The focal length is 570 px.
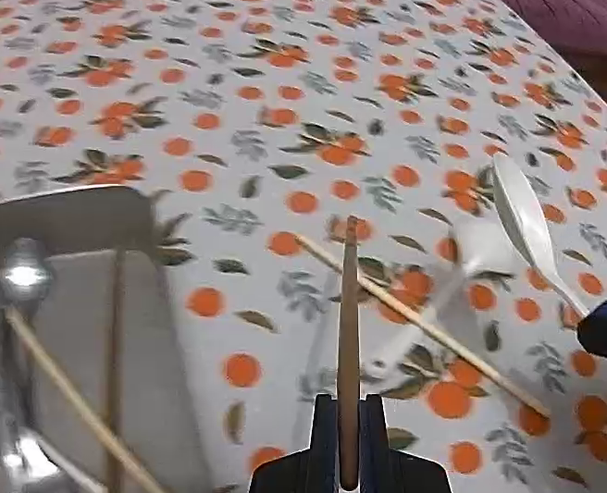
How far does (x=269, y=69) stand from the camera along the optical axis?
50.5cm

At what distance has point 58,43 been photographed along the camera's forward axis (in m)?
0.502

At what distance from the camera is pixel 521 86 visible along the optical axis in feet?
1.825

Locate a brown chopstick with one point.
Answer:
(348, 346)

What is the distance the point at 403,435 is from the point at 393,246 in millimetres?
136

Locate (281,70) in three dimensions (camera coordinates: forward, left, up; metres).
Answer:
(0.505, 0.021, 0.161)

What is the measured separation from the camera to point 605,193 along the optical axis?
1.512 ft

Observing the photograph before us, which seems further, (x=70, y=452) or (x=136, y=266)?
(x=136, y=266)

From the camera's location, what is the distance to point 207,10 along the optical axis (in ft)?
1.861

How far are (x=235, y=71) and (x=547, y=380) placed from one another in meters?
0.366

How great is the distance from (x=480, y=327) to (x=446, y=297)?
0.098ft

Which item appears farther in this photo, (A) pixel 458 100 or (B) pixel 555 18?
(B) pixel 555 18

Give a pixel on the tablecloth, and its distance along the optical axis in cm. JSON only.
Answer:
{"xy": [258, 87], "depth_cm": 48.5}

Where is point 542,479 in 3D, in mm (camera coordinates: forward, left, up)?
(284, -135, -133)

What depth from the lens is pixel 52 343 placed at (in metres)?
0.301

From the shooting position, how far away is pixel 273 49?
53.0 centimetres

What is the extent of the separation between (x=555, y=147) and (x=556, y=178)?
0.156 feet

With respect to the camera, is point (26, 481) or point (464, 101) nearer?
point (26, 481)

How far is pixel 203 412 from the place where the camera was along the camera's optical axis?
29.1cm
